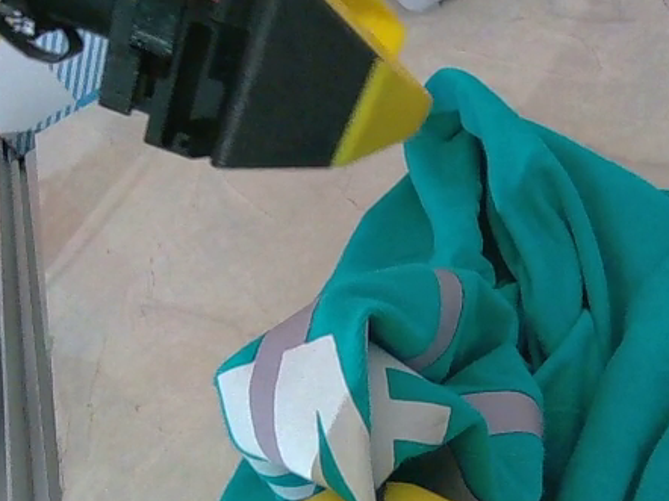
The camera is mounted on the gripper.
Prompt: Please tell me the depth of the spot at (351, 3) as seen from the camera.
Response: 9.9 in

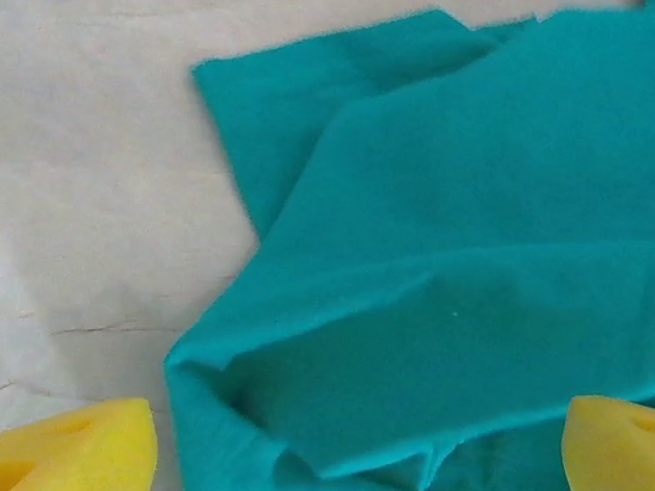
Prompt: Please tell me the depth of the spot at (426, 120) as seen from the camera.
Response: 7.3 in

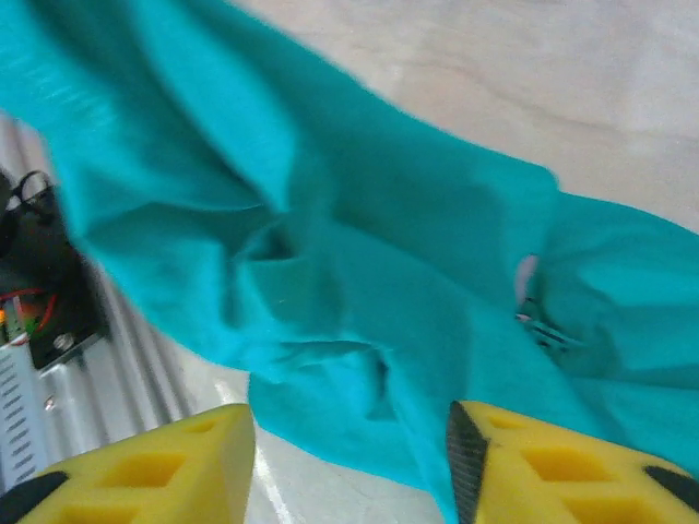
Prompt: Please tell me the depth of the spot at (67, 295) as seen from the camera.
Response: 15.1 in

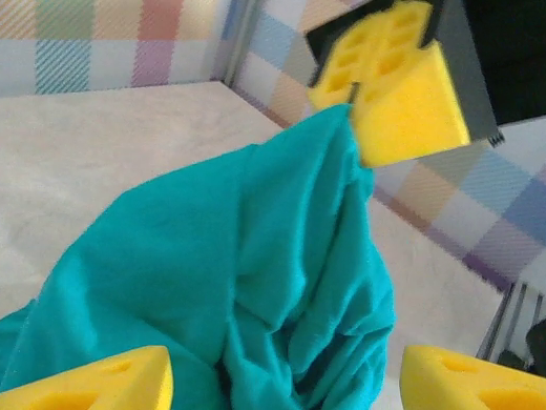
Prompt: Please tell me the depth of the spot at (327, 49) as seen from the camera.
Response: 6.4 in

